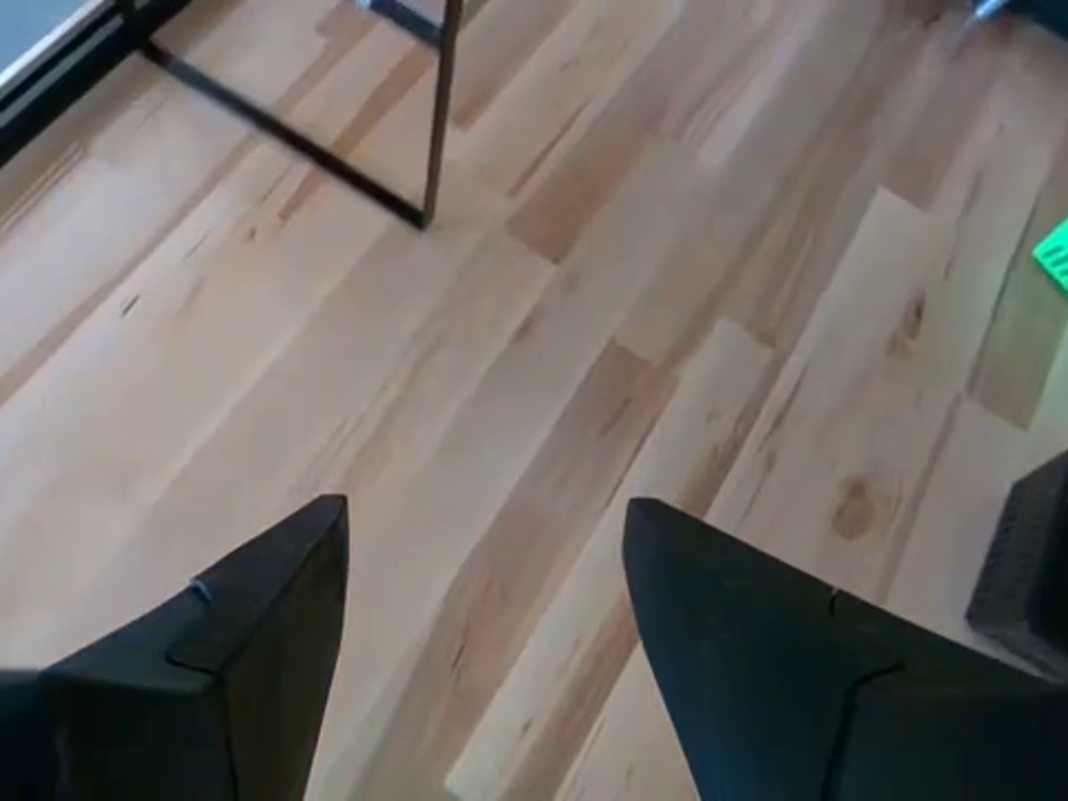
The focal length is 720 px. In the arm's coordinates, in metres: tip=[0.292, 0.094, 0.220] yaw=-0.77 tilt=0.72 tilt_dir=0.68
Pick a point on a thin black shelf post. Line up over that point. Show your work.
Thin black shelf post: pixel (441, 114)
Spot straight below the gripper: (407, 632)
Gap right in the picture ~ 0.007 m
Gap up in the picture ~ 0.209 m
Picture right, in the arm's axes = (cos(yaw), sin(yaw)) = (cos(-0.77), sin(-0.77)) = (0.718, -0.696)
Picture up, in the arm's axes = (-sin(yaw), cos(yaw)) = (0.696, 0.718)
Move = gap right * picture right + gap up * picture up = 0.007 * (0.718, -0.696) + 0.209 * (0.696, 0.718) = (0.150, 0.145) m
Goal = tip + move = (0.292, 0.094) + (0.150, 0.145) = (0.442, 0.239) m
Distance to move = sqrt(0.150**2 + 0.145**2) = 0.209 m
Lined up to begin with (within 0.02 m)? 0.209 >= 0.02, so no
